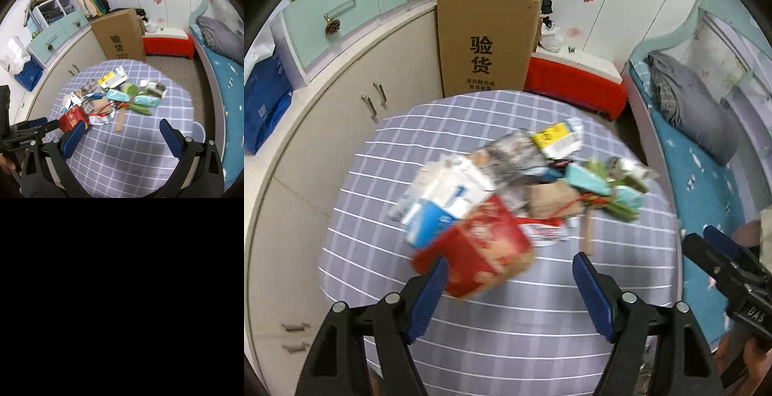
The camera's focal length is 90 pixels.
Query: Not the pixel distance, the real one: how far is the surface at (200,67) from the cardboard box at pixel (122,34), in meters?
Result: 1.212
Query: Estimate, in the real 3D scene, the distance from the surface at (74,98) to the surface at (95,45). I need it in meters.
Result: 0.880
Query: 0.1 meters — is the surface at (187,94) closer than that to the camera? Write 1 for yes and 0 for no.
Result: 0
